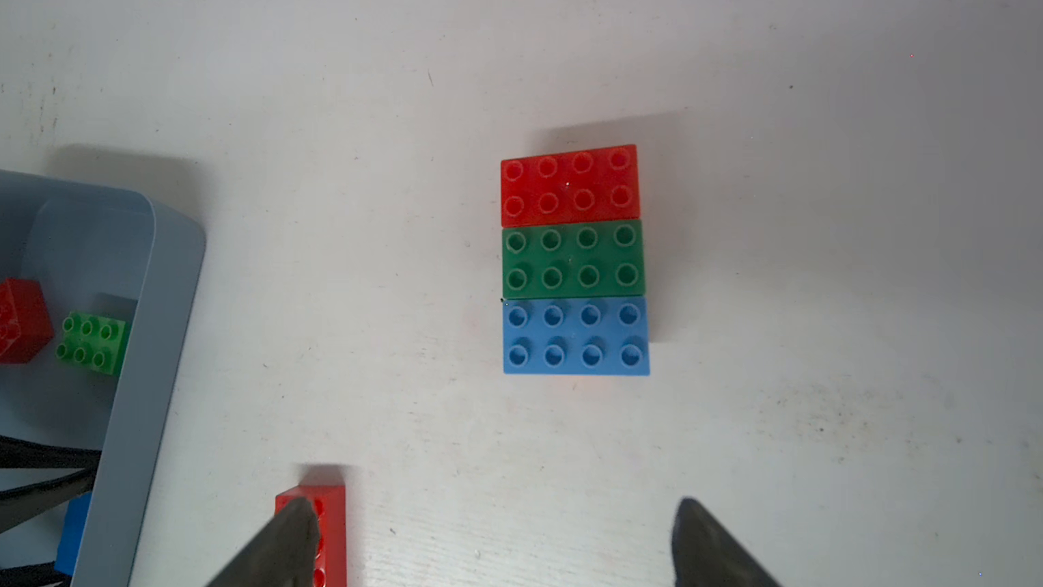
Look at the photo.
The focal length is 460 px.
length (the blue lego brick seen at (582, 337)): 6.2 cm
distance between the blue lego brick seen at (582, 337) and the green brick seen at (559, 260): 3.4 cm
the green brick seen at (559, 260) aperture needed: 3.1 cm
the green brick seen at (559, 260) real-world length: 6.2 cm
